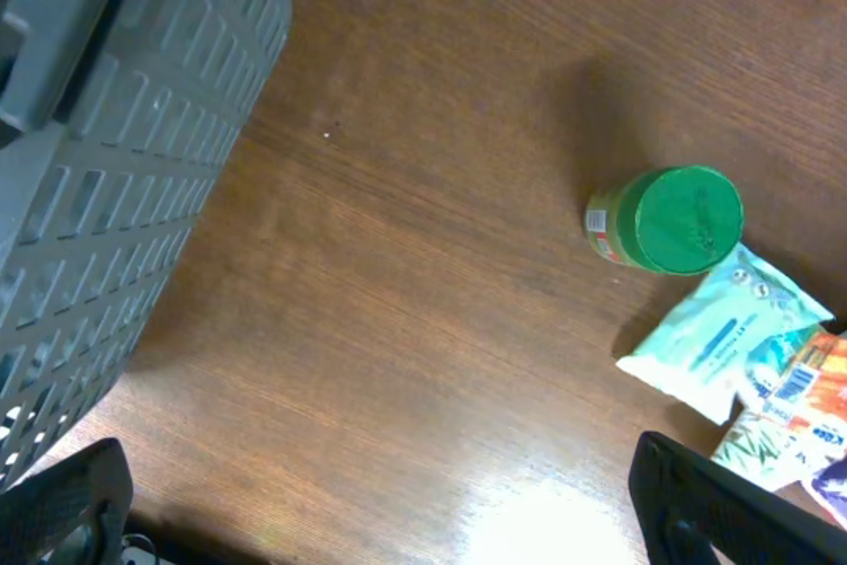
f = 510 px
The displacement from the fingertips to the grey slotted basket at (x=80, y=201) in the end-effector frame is 105 millimetres to the left, 20 millimetres up and 99 millimetres forward.
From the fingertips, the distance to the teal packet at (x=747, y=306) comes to 354 millimetres.
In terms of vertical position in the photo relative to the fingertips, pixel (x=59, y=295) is further up.
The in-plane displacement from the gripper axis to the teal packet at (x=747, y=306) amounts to 249 millimetres to the right and 94 millimetres down.
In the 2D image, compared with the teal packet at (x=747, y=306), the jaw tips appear lower.
